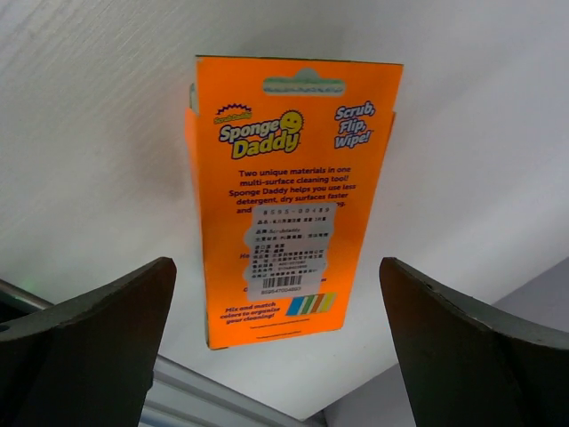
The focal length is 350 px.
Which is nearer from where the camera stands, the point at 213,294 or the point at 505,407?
the point at 505,407

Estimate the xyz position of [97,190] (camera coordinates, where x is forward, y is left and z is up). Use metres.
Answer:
(0.163, 0.088, 0.012)

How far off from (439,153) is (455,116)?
0.84 inches

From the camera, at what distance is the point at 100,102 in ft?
0.469

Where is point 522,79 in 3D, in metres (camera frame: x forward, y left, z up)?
(0.179, -0.124, 0.071)

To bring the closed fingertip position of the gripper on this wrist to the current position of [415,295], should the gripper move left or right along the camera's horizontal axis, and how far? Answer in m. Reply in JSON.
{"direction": "right", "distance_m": 0.045}

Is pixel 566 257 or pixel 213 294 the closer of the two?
pixel 213 294

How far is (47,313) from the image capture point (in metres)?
0.085

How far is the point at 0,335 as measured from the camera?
68mm

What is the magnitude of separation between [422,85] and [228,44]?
0.310 ft

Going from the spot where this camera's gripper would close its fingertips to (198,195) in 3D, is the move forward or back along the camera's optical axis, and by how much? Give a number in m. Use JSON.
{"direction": "back", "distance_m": 0.027}

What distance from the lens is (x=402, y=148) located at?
18.6 cm

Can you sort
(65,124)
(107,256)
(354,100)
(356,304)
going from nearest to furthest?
(354,100)
(65,124)
(107,256)
(356,304)

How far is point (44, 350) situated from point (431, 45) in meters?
0.180

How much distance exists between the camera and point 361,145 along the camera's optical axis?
0.126 m

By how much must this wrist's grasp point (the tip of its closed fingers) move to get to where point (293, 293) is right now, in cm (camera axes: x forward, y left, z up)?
(0.9, -0.8, -1.5)

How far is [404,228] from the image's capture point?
0.219 metres

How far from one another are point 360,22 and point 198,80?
0.279ft

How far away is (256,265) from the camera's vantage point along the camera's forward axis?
144 mm

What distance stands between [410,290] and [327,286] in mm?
52

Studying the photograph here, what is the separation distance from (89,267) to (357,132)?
0.511 ft

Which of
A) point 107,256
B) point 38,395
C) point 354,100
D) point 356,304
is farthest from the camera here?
point 356,304

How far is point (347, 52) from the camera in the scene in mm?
153

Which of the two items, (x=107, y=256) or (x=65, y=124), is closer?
(x=65, y=124)

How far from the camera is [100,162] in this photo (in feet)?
0.513

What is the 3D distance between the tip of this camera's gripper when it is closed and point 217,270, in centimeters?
2.5

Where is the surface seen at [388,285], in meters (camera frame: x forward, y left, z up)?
(0.138, -0.041, -0.027)
